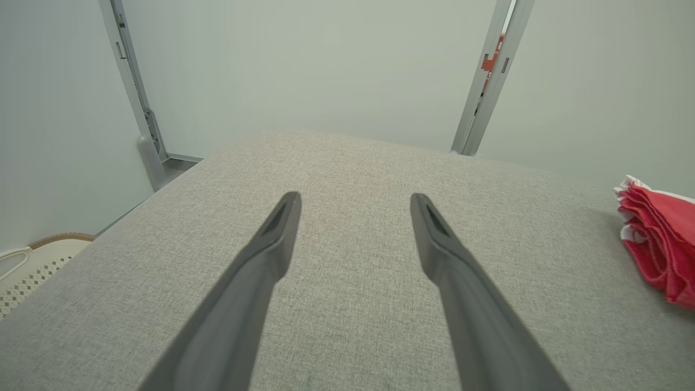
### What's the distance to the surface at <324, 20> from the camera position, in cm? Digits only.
64.9

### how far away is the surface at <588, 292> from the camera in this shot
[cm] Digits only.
22.2

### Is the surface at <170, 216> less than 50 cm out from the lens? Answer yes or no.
yes

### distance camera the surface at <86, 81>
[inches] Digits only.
20.0

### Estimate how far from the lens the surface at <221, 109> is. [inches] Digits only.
32.2

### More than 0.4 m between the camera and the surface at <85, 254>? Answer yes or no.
no

